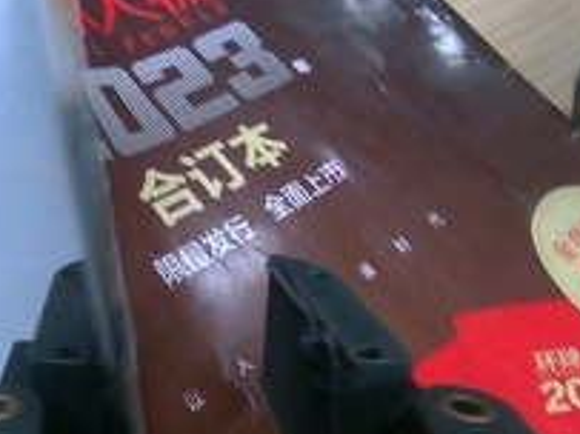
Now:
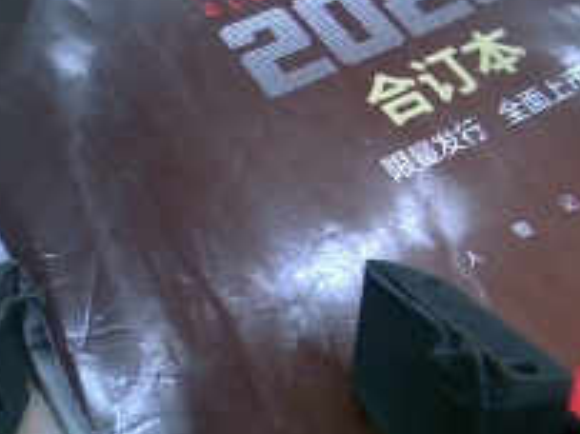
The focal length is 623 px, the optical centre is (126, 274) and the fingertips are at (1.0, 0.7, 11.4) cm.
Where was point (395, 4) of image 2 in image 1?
[165, 96]
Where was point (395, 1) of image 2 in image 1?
[165, 93]
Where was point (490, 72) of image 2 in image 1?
[256, 167]
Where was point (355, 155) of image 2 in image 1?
[129, 256]
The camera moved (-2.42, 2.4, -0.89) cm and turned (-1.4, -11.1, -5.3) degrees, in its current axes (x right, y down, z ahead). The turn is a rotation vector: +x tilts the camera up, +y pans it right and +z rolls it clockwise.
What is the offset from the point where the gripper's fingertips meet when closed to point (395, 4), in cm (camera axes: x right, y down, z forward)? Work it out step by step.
Match in image 1: (165, 96)
Lens distortion: small
With the camera's turn undone = (165, 96) rotated by (1.4, 11.1, 5.3) degrees = (308, 83)
Disparity in x = 308 - 395 = -87 px
Pixels from centre = 308 - 126 = 182 px
Depth = (focal length * move right - pixels from centre * move ahead) / disparity = (623 * (-2.42) - 182 * (-0.89)) / (-87) = (-1507.66 - (-161.98)) / (-87) = -1345.68 / (-87) = 15.5 cm
Right of the camera = (x - centre x) * depth / focal length = (395 - 126) * 15.5 / 623 = 6.7 cm
Down from the camera = (y - centre y) * depth / focal length = (4 - 274) * 15.5 / 623 = -6.7 cm
Offset = (right, down, depth) - fingertips = (6.7, -6.7, 15.5) - (1.0, 0.7, 11.4) = (5.7, -7.4, 4.1) cm
Between the fingers? no
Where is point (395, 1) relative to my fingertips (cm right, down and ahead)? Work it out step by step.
Match in image 1: (165, 93)
Lens distortion: small
With the camera's turn undone = (165, 93) rotated by (1.4, 11.1, 5.3) degrees = (308, 80)
Disparity in x = 308 - 395 = -87 px
Pixels from centre = 308 - 126 = 182 px
Depth = (focal length * move right - pixels from centre * move ahead) / disparity = (623 * (-2.42) - 182 * (-0.89)) / (-87) = (-1507.66 - (-161.98)) / (-87) = -1345.68 / (-87) = 15.5 cm
Right of the camera ≈ 6.8 cm
Down from the camera ≈ -6.9 cm
Offset = (right, down, depth) - fingertips = (6.8, -6.9, 15.5) - (1.0, 0.7, 11.4) = (5.8, -7.6, 4.1) cm
Between the fingers? no
